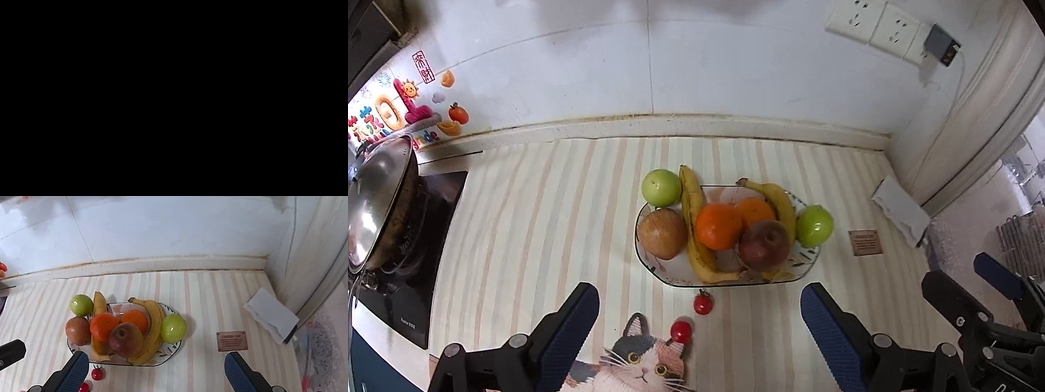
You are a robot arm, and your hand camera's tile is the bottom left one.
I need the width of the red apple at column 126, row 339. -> It's about 68 millimeters across.
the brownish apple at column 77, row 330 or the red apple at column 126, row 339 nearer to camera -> the red apple
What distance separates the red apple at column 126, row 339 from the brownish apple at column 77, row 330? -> Just about 132 millimeters.
